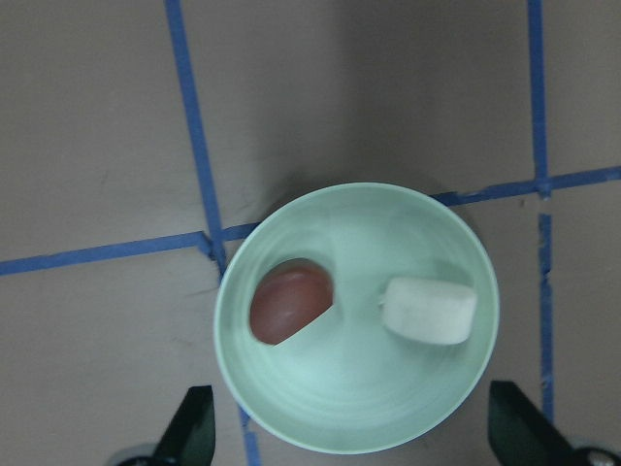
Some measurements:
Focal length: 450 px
The camera's distance to the spot at pixel [233, 198] comes out to 0.321 m.
In this image, the depth of the spot at pixel [59, 27] is roughly 0.294 m.
The spot at pixel [46, 228] appears at a camera distance of 0.319 m.
Looking through the camera, the spot at pixel [303, 369] is about 0.344 m away.
